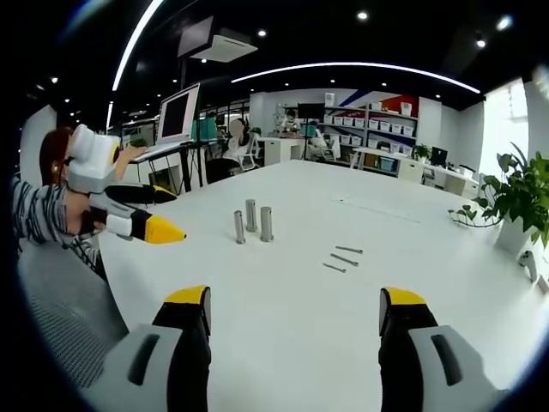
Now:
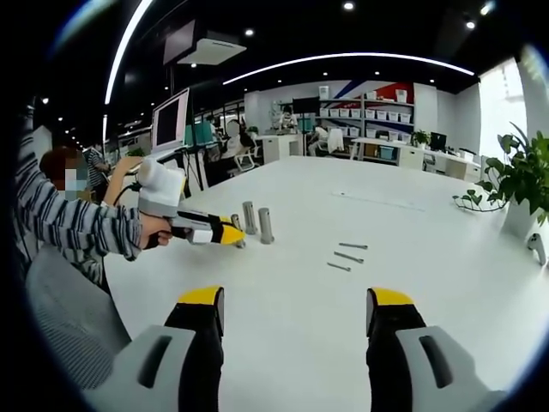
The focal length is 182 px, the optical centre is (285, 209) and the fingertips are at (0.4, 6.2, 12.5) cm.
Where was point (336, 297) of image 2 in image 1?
[331, 296]
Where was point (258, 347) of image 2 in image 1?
[254, 341]
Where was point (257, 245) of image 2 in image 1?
[257, 243]
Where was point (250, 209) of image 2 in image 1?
[252, 206]
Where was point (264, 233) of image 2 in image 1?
[264, 231]
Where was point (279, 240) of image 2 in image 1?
[278, 239]
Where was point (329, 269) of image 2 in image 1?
[325, 270]
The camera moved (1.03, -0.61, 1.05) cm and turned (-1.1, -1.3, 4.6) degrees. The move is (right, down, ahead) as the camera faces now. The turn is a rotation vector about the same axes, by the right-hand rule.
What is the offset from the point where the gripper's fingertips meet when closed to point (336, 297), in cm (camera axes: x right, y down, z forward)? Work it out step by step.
Same point in image 1: (331, 296)
Lens distortion: too large to triangulate
Depth ≈ 20.8 cm
Right of the camera ≈ 6.5 cm
Down from the camera ≈ 11.3 cm
Offset = (right, down, depth) − fingertips = (6.5, 11.3, 20.8) − (0.4, 6.2, 12.5) = (6.1, 5.1, 8.3) cm
If I closed now, would that point be between the fingertips? no
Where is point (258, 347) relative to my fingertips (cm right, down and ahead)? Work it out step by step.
Same point in image 1: (254, 341)
Lens distortion: too large to triangulate
Depth ≈ 15.1 cm
Right of the camera ≈ -2.9 cm
Down from the camera ≈ 14.6 cm
Offset = (right, down, depth) − fingertips = (-2.9, 14.6, 15.1) − (0.4, 6.2, 12.5) = (-3.3, 8.4, 2.6) cm
If I closed now, would that point be between the fingertips? no
